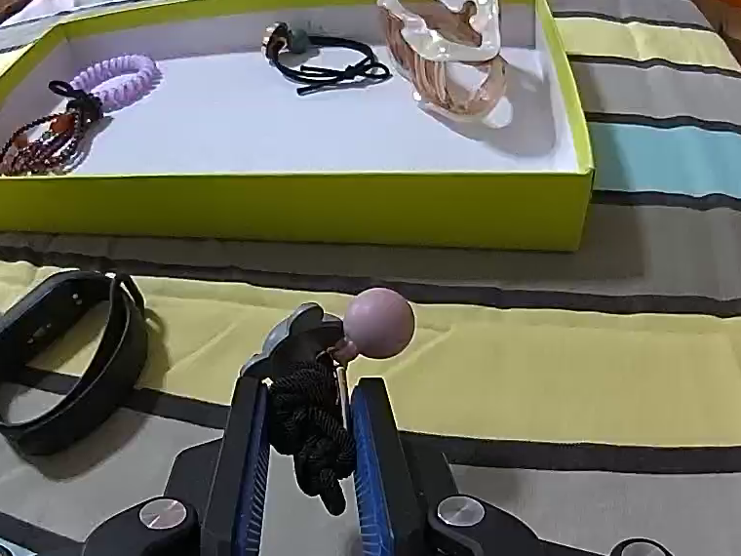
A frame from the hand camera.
Ignore everything else; how wide is the pink ball? Give it in cm. Leave out the unit. Answer: 1.5
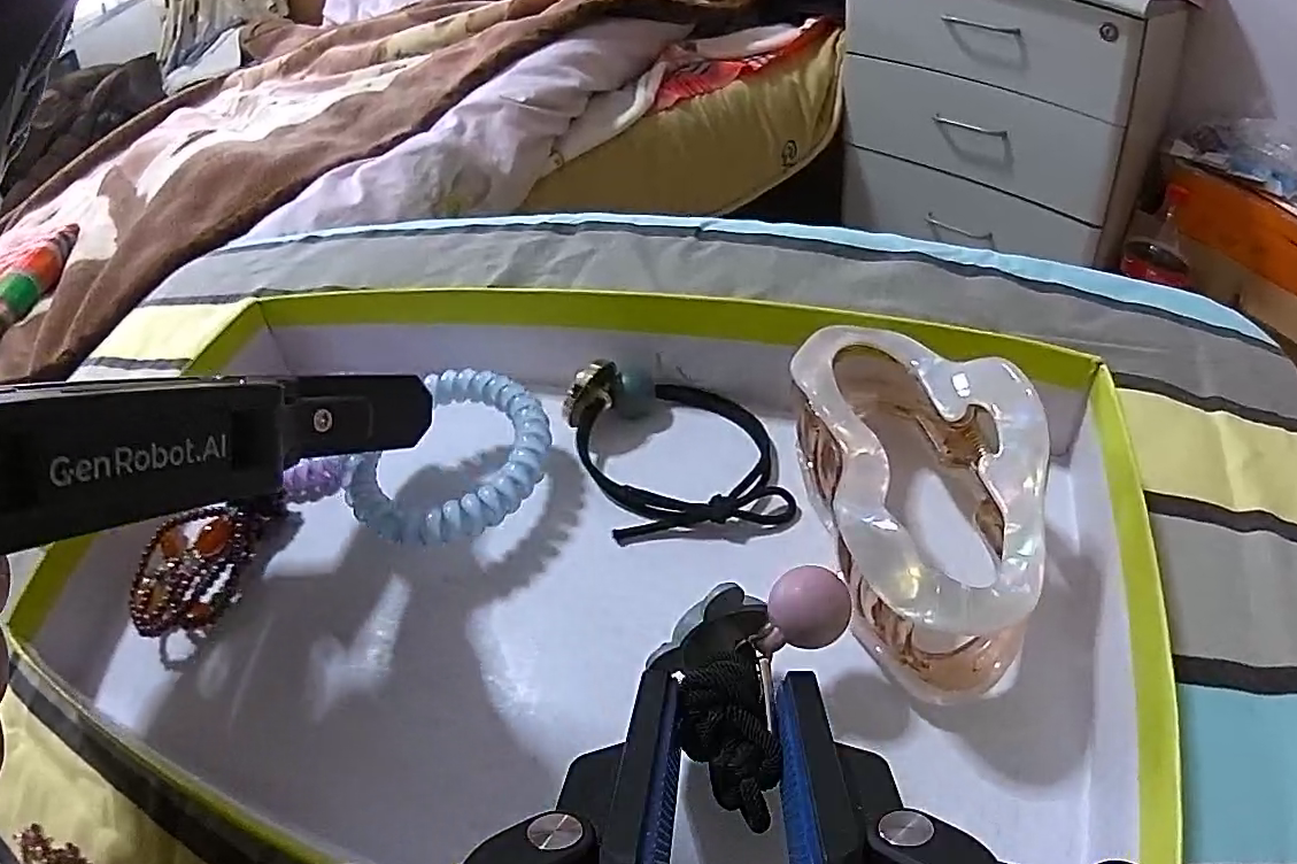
Ignore everything else; how wide is the round pink bead? Give it in cm. Leave out the unit. Answer: 1.5
